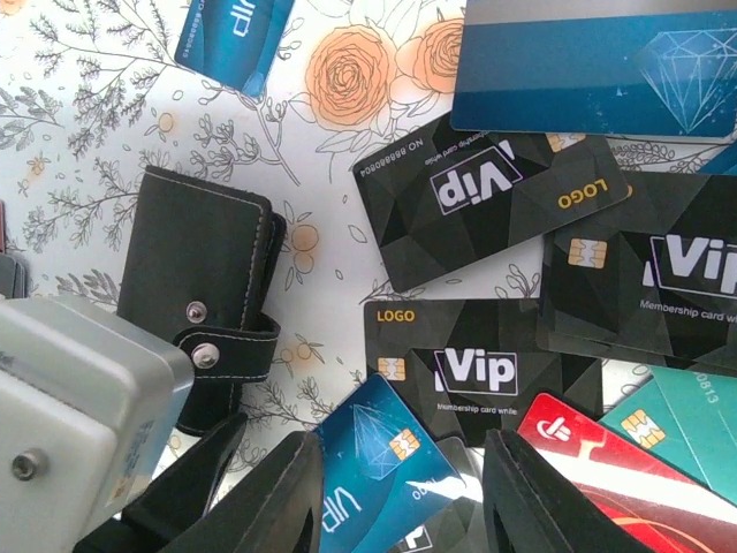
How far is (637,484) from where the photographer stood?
0.486 ft

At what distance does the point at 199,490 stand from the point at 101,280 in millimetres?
142

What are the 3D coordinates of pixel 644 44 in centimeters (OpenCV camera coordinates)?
(8.4, -7.1, 14.5)

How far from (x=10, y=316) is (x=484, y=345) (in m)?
0.133

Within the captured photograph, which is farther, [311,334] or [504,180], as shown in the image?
[311,334]

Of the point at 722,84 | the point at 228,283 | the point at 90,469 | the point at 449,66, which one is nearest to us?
the point at 90,469

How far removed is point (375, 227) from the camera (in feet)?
0.616

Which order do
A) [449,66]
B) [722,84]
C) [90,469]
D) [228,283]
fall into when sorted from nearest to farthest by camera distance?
[90,469] → [722,84] → [449,66] → [228,283]

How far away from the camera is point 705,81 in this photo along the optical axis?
0.452 feet

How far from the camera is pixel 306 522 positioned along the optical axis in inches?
3.29

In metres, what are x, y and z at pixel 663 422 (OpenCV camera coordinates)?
(0.091, 0.045, 0.145)

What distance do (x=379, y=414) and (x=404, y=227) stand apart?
0.235ft

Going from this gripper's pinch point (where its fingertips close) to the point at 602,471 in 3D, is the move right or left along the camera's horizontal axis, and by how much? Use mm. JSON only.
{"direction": "right", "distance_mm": 67}

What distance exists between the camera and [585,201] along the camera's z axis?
15.2 cm

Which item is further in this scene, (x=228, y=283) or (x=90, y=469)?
(x=228, y=283)

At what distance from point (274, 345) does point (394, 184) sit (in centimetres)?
7.7

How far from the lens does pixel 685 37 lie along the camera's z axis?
0.460 feet

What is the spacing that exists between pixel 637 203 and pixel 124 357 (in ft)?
0.473

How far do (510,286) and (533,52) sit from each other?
7.8 centimetres

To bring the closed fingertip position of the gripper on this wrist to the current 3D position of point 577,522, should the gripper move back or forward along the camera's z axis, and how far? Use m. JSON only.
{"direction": "back", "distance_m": 0.038}

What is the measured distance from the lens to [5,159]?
29.0 centimetres

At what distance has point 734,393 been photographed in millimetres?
135

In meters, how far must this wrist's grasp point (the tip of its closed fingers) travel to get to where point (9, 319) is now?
0.082

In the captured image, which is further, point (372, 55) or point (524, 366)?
point (372, 55)

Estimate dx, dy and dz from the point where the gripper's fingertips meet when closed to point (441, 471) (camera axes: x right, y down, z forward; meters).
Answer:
(0.019, 0.036, 0.083)

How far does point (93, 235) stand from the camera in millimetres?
260

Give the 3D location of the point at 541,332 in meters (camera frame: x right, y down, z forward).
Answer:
(0.058, 0.019, 0.162)
